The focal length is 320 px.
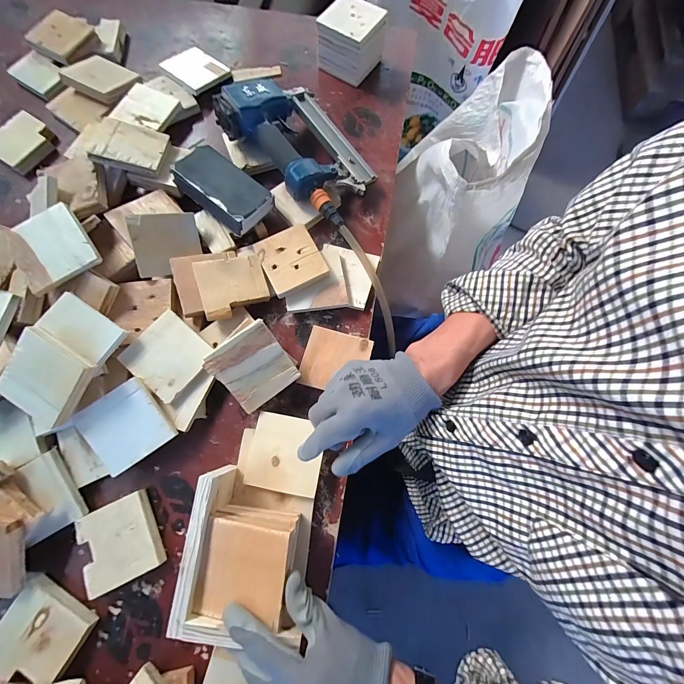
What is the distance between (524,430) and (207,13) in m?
0.90

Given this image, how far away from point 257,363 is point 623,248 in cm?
35.7

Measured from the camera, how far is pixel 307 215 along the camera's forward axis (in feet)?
1.63

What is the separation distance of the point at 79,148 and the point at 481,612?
1394 mm

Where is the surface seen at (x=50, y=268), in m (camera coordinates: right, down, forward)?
(-0.372, -0.094, 0.405)

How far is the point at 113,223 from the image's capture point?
45.0 centimetres

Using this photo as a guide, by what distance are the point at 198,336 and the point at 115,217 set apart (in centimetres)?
21.4

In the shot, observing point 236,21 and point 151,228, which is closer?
point 151,228

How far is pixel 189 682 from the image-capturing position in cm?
35.4

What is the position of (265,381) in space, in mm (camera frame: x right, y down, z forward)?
(-98, 51, 405)

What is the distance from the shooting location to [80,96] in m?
0.54

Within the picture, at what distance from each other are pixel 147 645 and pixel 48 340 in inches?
14.65

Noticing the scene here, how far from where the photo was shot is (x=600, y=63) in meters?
1.19

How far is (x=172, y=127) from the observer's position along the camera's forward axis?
549 millimetres

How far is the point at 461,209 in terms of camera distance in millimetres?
472

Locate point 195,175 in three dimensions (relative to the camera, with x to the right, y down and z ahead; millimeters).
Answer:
(-210, -239, 454)

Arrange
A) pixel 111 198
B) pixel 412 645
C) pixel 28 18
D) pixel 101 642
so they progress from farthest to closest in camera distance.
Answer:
pixel 412 645 > pixel 28 18 > pixel 111 198 > pixel 101 642

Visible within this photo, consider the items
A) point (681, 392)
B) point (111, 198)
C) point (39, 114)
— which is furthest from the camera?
point (39, 114)

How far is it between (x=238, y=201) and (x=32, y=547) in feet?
1.68

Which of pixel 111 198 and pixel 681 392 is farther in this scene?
pixel 111 198

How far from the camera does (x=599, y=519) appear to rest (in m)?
0.20

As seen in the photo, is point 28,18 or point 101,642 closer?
point 101,642

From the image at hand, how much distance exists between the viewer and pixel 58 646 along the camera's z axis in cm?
35.5
